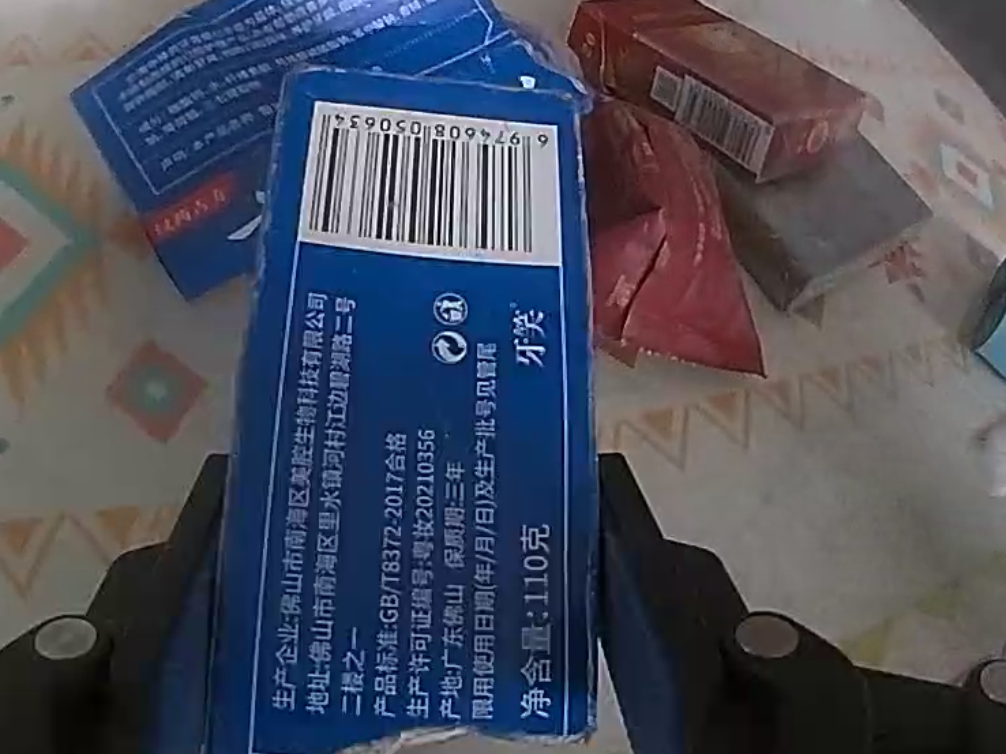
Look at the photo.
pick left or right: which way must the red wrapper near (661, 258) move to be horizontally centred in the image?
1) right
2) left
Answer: 2
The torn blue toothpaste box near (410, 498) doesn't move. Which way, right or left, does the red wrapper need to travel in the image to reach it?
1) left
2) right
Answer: 1
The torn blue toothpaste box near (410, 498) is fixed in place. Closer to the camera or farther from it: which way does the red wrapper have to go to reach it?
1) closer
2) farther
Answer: 1
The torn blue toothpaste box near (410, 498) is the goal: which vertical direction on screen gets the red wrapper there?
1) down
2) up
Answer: 1
